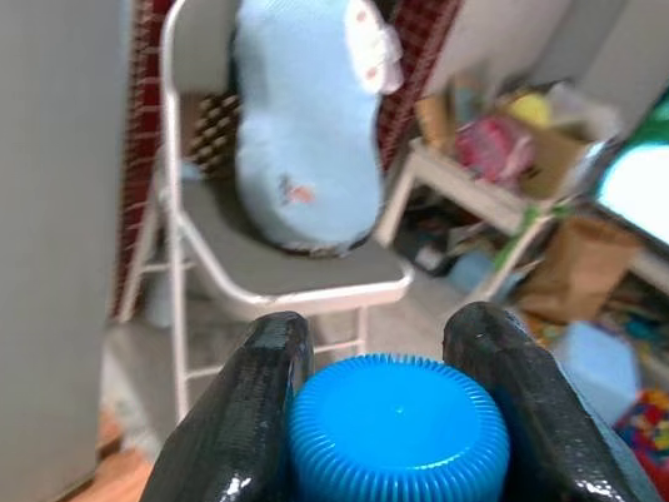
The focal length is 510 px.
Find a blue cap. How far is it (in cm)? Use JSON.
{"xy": [399, 462], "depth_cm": 6.1}
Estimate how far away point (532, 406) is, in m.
0.067
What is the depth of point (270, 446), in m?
0.064
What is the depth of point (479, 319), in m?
0.088
